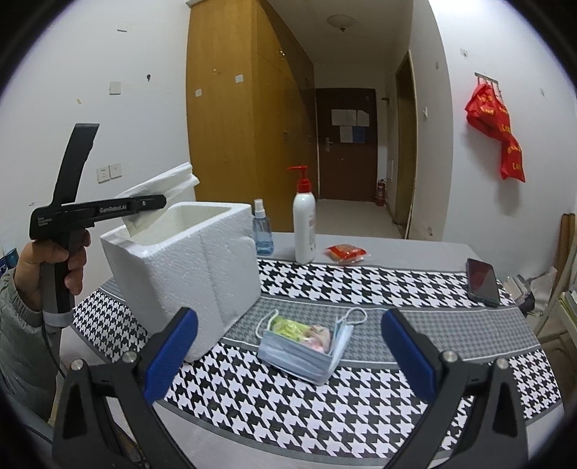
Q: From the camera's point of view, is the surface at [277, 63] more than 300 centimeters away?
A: no
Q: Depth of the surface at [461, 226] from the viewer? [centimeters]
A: about 109.1 centimeters
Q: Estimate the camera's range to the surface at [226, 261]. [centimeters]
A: about 27.6 centimeters
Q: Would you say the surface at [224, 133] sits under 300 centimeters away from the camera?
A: yes
